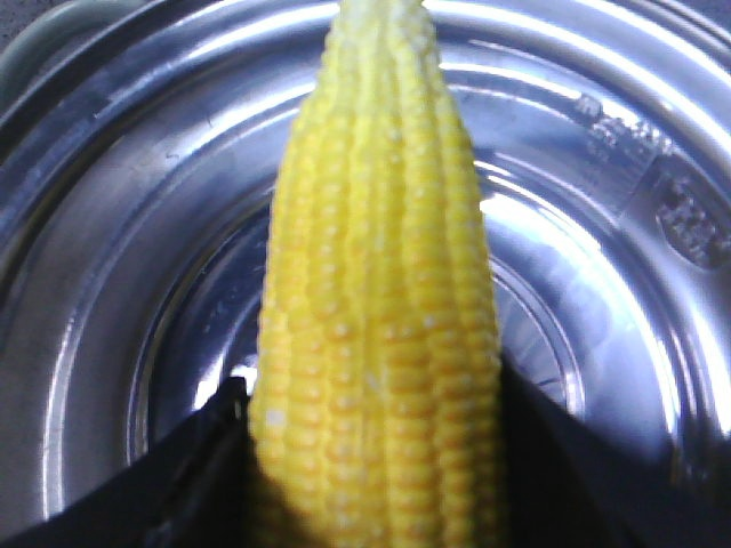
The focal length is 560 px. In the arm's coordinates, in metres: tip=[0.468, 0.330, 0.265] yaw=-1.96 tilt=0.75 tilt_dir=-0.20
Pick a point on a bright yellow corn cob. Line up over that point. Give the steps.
Bright yellow corn cob: at (377, 410)
Where the gripper would land: (376, 415)
Offset right in the image: about 0.006 m
Offset up in the image: about -0.003 m
Image right, in the arm's axes = (cos(yaw), sin(yaw)) = (cos(-1.96), sin(-1.96)) = (-0.379, -0.925)
Image up, in the arm's axes = (-sin(yaw), cos(yaw)) = (0.925, -0.379)
Move = offset right * image right + offset up * image up = 0.006 * (-0.379, -0.925) + (-0.003) * (0.925, -0.379) = (-0.005, -0.004) m
Goal = tip + move = (0.468, 0.330) + (-0.005, -0.004) = (0.463, 0.326) m
Distance to move = sqrt((-0.005)^2 + (-0.004)^2) = 0.006 m
Lined up to begin with (within 0.02 m)? 0.006 < 0.02, so yes
